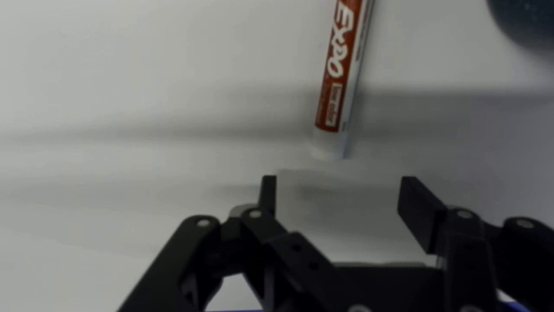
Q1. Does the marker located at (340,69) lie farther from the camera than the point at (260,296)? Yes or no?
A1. yes

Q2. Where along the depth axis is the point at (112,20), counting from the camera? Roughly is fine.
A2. 6 in

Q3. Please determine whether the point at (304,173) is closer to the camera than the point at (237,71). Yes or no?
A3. no

